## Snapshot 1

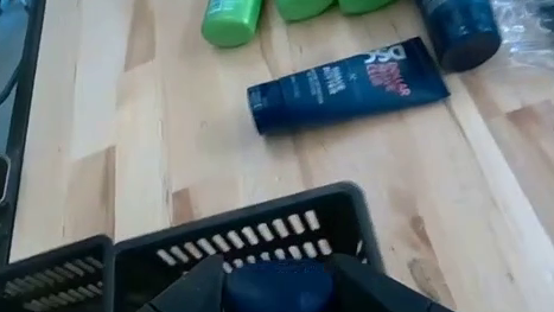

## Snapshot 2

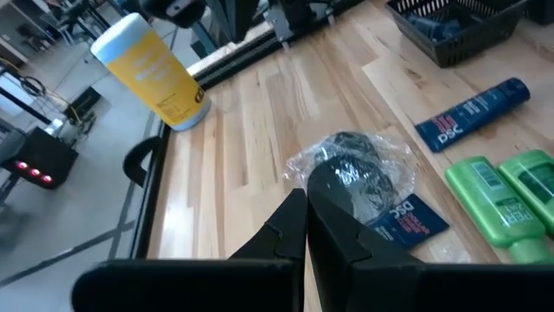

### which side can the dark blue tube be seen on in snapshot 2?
Right.

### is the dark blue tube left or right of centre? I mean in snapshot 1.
Right.

